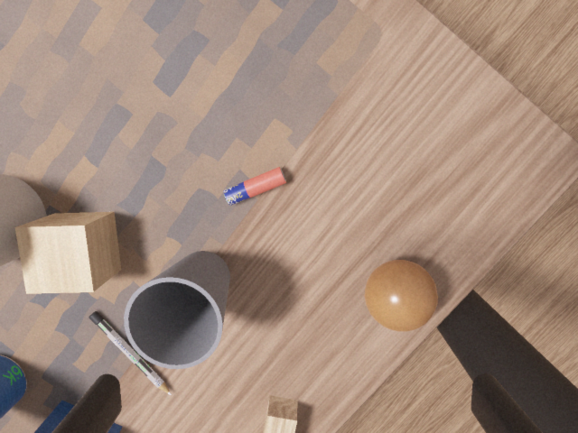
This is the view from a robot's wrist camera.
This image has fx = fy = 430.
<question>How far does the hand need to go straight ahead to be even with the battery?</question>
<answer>22 centimeters</answer>
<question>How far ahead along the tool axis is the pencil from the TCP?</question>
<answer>24 centimeters</answer>
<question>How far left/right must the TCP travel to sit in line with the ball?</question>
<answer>Right by 8 centimeters</answer>
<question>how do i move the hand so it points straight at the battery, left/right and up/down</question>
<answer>Left by 3 centimeters, up by 4 centimeters</answer>
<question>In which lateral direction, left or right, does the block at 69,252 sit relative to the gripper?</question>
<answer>Left</answer>
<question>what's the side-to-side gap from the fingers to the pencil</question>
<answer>Left by 15 centimeters</answer>
